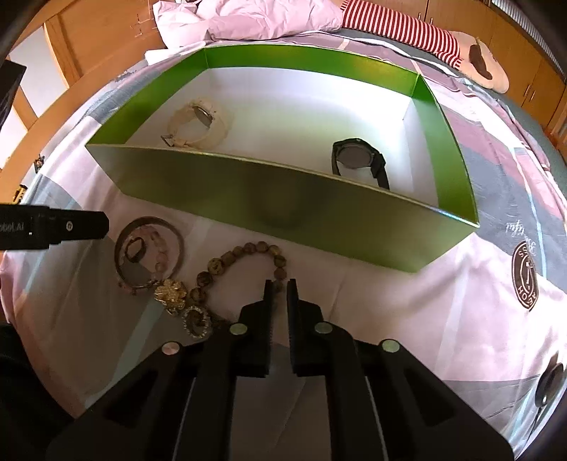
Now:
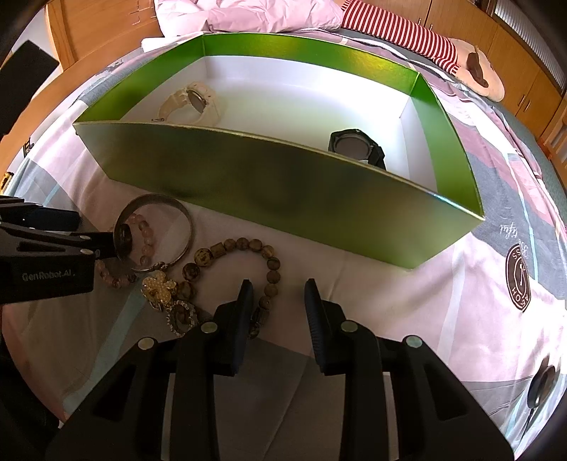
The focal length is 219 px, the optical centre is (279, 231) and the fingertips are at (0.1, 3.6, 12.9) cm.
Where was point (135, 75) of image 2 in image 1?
[142, 92]
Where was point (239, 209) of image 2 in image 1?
[246, 220]
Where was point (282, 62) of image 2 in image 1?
[285, 71]
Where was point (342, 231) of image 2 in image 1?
[345, 240]
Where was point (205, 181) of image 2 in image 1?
[213, 197]
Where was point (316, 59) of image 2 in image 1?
[317, 66]
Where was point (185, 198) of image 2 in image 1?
[195, 211]
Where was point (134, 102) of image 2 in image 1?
[143, 119]
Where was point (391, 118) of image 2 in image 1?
[394, 120]
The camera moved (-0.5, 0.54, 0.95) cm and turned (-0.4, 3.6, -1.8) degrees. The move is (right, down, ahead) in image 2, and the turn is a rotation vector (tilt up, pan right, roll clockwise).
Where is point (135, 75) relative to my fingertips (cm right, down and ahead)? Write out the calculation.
In image 1: (142, 92)
Lens distortion: too large to triangulate
Depth by eye ~ 13.2 cm
Right of the camera ~ -13.6 cm
Down from the camera ~ -14.7 cm
From the fingertips = (right, down, depth) - fingertips = (-13.6, -14.7, 13.2) - (0.1, 3.6, 12.9) = (-13.7, -18.3, 0.3) cm
Between the fingers? no
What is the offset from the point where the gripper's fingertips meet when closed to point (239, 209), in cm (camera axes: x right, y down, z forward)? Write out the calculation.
In image 1: (246, 220)
Lens distortion: small
Corrected for the turn = (246, 220) rotated by (0.4, -3.6, 1.8) degrees = (232, 217)
Disparity in y = 217 - 209 = 8 px, too small to triangulate
Depth by eye ~ 13.2 cm
Right of the camera = (x - centre x) * depth / focal length = (239 - 279) * 13.2 / 219 = -2.4 cm
Down from the camera = (y - centre y) * depth / focal length = (209 - 231) * 13.2 / 219 = -1.3 cm
From the fingertips = (right, down, depth) - fingertips = (-2.4, -1.3, 13.2) - (0.1, 3.6, 12.9) = (-2.5, -4.9, 0.3) cm
Between the fingers? no
